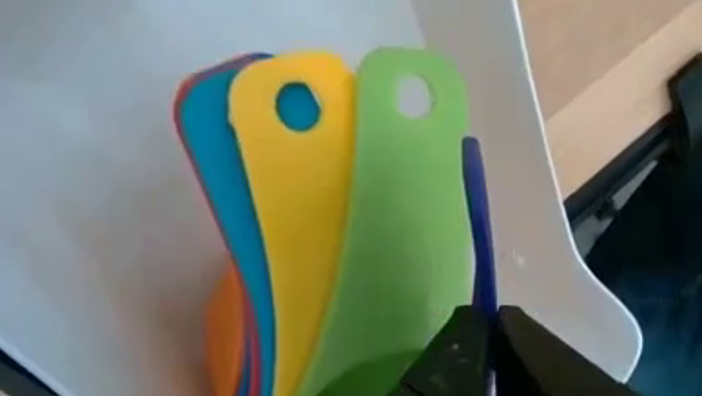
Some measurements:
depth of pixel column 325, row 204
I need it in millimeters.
111

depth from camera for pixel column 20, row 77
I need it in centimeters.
17.4

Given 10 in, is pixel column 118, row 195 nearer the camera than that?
Yep

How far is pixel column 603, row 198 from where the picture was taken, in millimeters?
294

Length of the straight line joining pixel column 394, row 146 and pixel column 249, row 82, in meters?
0.028

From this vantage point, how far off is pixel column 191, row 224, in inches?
8.2

